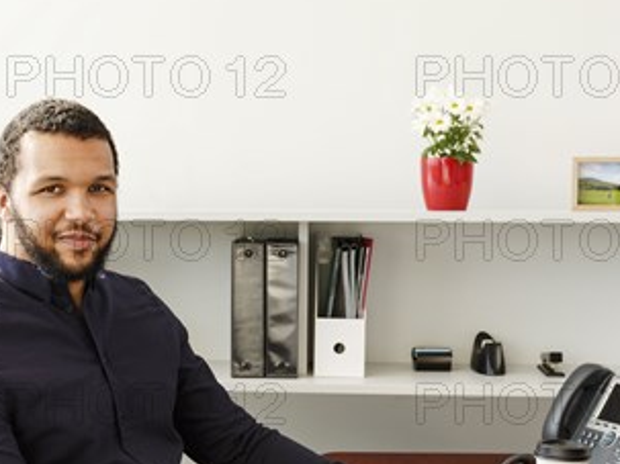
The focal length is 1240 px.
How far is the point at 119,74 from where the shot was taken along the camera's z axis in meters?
3.11

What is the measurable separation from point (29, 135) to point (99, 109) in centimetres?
118

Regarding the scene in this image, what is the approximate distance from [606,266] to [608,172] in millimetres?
278

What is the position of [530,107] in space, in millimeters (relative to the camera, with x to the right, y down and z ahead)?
(532, -300, 3074)

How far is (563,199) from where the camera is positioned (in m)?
3.07

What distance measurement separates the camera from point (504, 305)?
122 inches

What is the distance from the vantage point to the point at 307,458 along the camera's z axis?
2.15 m

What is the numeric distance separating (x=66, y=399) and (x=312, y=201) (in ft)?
4.40

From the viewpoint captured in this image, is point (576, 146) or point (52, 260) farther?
point (576, 146)

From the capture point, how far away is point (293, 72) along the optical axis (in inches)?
122

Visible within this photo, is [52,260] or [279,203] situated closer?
[52,260]

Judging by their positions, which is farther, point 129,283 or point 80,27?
point 80,27

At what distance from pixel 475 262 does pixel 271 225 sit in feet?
1.69

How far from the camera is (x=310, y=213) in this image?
282cm

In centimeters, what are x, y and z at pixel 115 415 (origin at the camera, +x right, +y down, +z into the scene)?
(-30, 29, 192)

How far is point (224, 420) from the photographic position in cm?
220

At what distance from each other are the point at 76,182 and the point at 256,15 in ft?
4.16

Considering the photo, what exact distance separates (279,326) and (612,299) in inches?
33.6

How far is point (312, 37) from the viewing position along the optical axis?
10.1 feet

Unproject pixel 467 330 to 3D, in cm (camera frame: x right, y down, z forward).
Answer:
(39, 24, 310)

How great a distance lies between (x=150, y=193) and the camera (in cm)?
311
